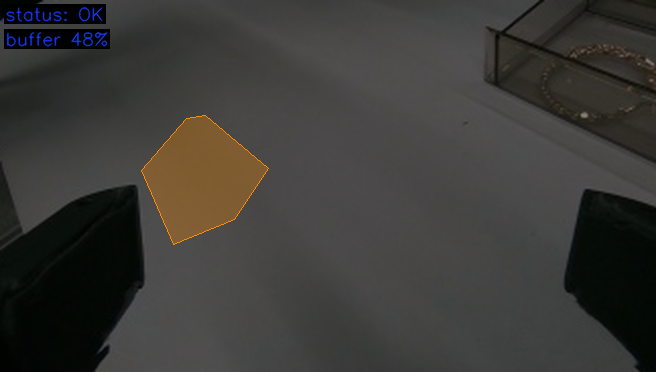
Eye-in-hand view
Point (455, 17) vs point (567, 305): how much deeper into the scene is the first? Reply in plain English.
Along the optical axis, point (455, 17) is offset behind point (567, 305) by 10.1 centimetres.
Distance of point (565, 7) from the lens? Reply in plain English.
Measured from the camera, point (565, 7) is 21.9 centimetres away.
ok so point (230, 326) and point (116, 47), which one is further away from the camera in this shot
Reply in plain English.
Ranking point (230, 326) and point (116, 47) by depth, the farther comes out as point (116, 47).
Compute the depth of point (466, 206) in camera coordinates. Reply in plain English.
Point (466, 206) sits 17.2 centimetres from the camera.
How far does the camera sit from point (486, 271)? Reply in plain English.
Point (486, 271) has a depth from the camera of 15.5 centimetres.
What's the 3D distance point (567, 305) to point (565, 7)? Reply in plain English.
The actual distance between point (567, 305) and point (565, 7) is close to 15.4 centimetres.
